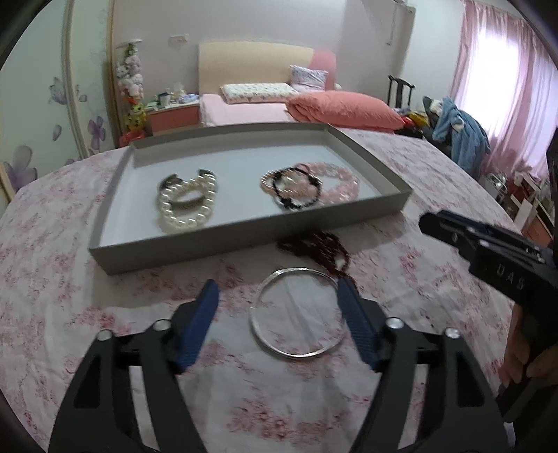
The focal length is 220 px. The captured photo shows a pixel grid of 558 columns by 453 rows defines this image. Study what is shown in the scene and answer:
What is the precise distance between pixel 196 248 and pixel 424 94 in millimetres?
3069

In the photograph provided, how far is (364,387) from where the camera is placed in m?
0.10

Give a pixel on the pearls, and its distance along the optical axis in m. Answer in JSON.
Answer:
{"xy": [185, 205], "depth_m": 0.198}

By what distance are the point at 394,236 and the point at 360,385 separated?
15.7cm

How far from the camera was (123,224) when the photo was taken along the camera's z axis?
0.585ft

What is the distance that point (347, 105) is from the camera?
1108 mm

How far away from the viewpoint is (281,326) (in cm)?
13.4

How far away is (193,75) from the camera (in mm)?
1572

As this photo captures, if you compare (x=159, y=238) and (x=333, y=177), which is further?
(x=333, y=177)

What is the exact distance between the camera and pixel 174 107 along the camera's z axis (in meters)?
1.48

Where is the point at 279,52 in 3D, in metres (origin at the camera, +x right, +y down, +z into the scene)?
(0.009, -1.752, 1.641)

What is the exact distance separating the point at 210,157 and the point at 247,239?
0.17 metres

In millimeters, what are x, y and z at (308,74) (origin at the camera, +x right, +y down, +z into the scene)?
(311, -1573, 1793)

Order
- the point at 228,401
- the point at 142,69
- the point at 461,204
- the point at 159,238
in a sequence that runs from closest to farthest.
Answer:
the point at 228,401 < the point at 159,238 < the point at 461,204 < the point at 142,69

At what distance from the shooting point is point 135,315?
12.2 cm

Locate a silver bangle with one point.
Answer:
(295,313)

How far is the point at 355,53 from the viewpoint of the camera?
1.86 meters

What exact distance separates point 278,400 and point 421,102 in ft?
10.23

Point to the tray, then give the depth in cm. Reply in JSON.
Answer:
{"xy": [244, 240], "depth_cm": 16.8}
